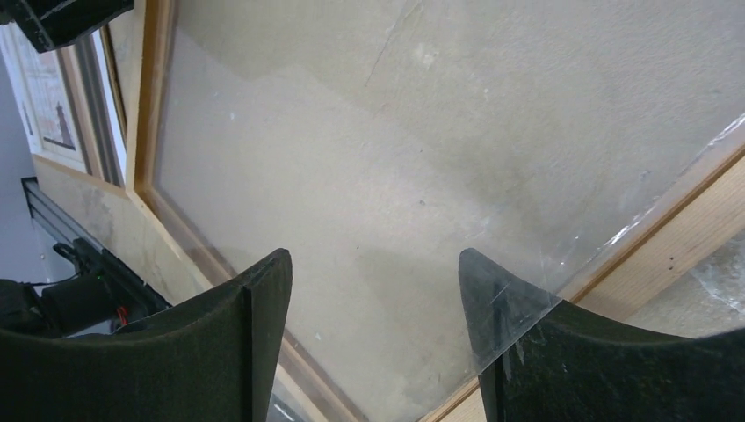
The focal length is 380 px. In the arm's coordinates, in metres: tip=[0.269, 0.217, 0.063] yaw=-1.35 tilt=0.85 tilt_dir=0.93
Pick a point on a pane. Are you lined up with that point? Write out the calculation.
Pane: at (394, 134)
Spot straight below the gripper: (438, 224)
Offset right in the image ≈ -0.025 m
Offset up in the image ≈ 0.043 m
Image right, in the arm's axes = (cos(yaw), sin(yaw)) = (cos(-1.35), sin(-1.35)) = (0.219, -0.976)
Image up, in the arm's axes = (-sin(yaw), cos(yaw)) = (0.976, 0.219)
Move = offset right × image right + offset up × image up = -0.025 × (0.219, -0.976) + 0.043 × (0.976, 0.219) = (0.036, 0.034) m
Goal = tip + move = (0.269, 0.217) + (0.036, 0.034) = (0.305, 0.251) m
Distance to move = √(0.036² + 0.034²) = 0.050 m
Lined up (within 0.02 m)? 0.050 ≥ 0.02, so no
